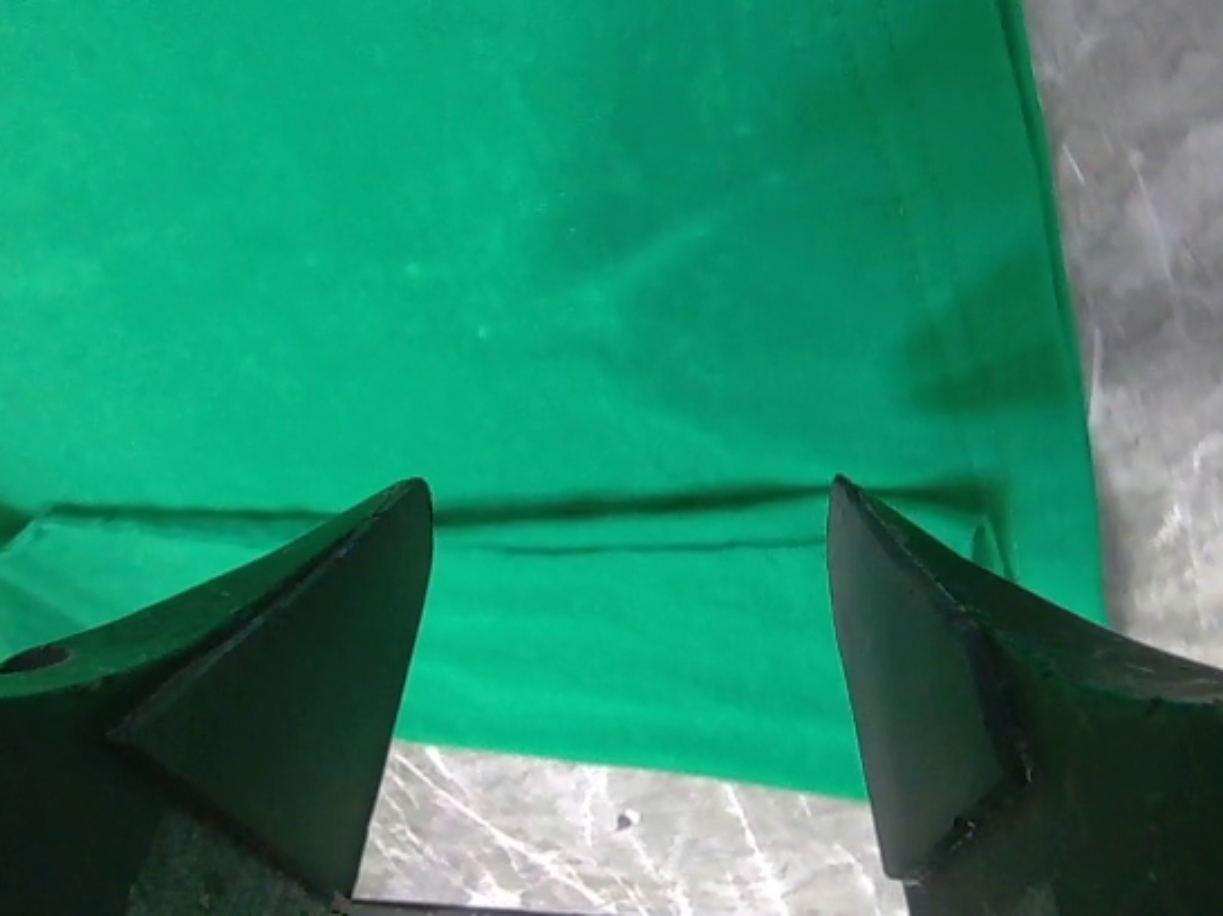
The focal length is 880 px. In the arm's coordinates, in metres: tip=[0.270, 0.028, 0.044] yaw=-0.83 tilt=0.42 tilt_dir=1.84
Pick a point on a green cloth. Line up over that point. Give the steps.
Green cloth: at (596, 195)
Going straight down, the gripper lands at: (692, 388)
Error right in the image ≈ -0.018 m
Error up in the image ≈ 0.038 m
Image right, in the arm's axes = (cos(yaw), sin(yaw)) = (cos(-0.83), sin(-0.83)) = (0.675, -0.738)
Image up, in the arm's axes = (-sin(yaw), cos(yaw)) = (0.738, 0.675)
Move = error right × image right + error up × image up = -0.018 × (0.675, -0.738) + 0.038 × (0.738, 0.675) = (0.016, 0.039) m
Target = tip + move = (0.270, 0.028) + (0.016, 0.039) = (0.286, 0.067) m
Distance to move = √(0.016² + 0.039²) = 0.042 m
Lined up to begin with (within 0.02 m)? 0.042 ≥ 0.02, so no
